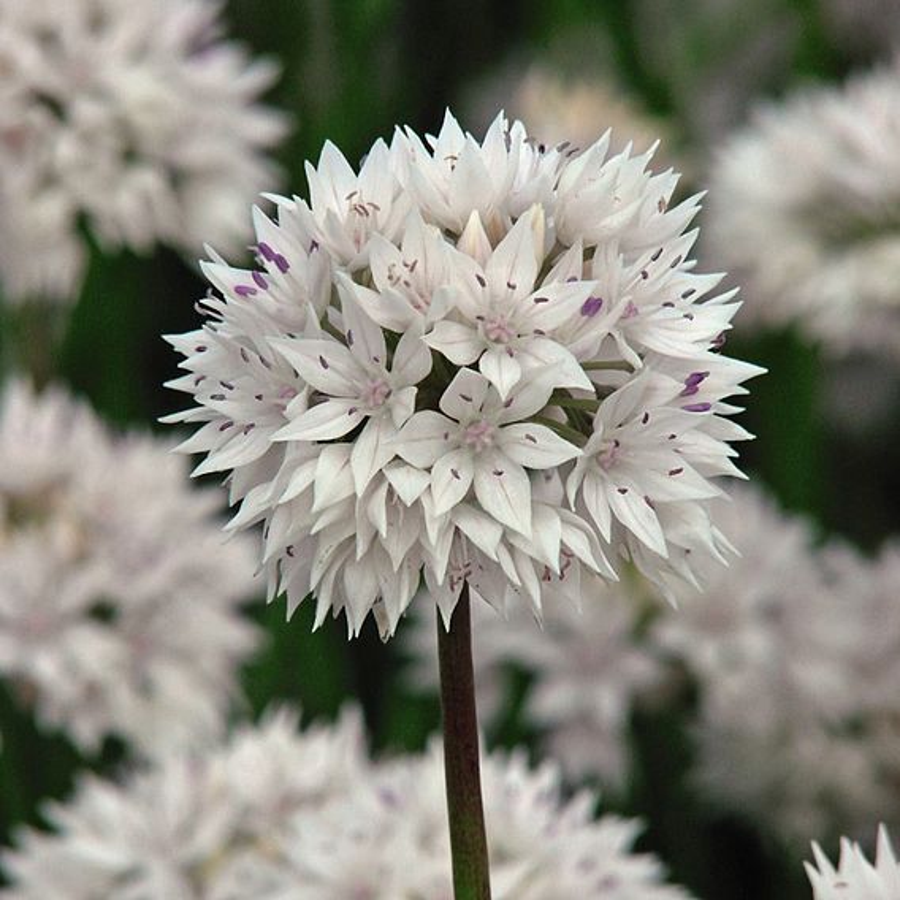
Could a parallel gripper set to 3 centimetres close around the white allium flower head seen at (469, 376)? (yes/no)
No.

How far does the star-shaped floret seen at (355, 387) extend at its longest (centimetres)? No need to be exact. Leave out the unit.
2

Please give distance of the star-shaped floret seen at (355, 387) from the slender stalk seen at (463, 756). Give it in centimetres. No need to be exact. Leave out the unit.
4

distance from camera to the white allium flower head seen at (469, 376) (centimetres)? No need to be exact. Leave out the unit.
26

